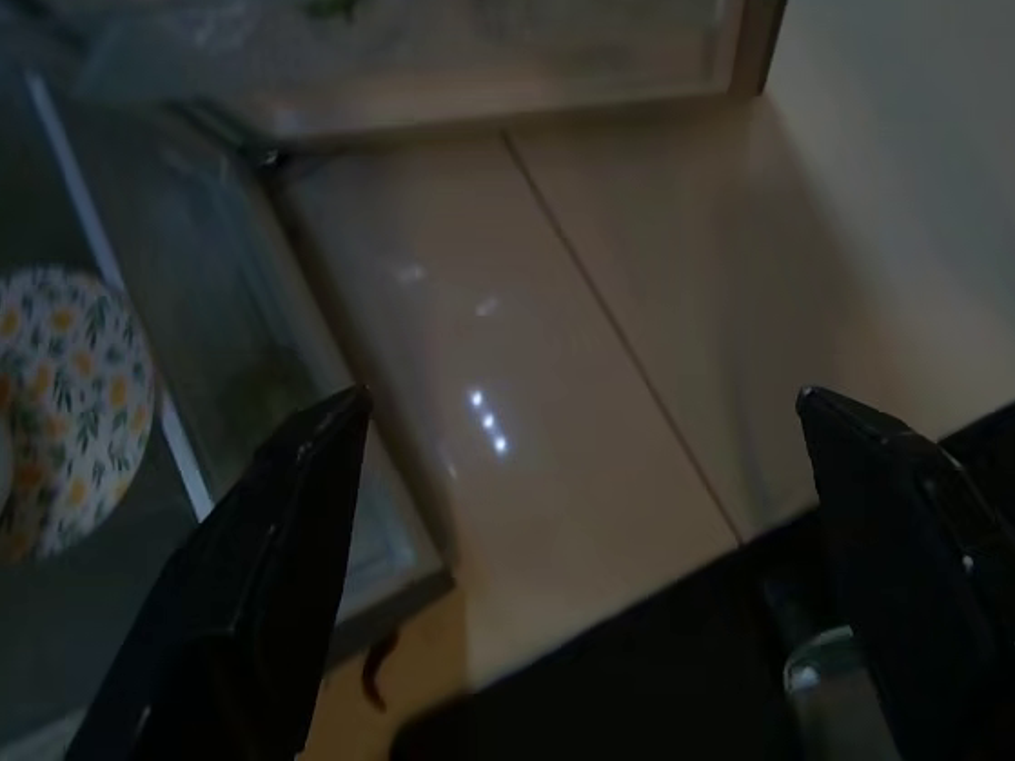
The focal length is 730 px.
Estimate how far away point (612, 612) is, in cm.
68.3
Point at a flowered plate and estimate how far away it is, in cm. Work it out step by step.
Pixel: (55, 347)
Endpoints: (45, 268), (81, 538)
Apparent size = sqrt((81 - 45)^2 + (538 - 268)^2) = 272 px
True size ≈ 18.0 cm
Distance = focal length * true size / apparent size = 730 * 18.0 / 272 = 48.3 cm
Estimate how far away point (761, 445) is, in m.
0.688
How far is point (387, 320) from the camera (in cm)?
77.8
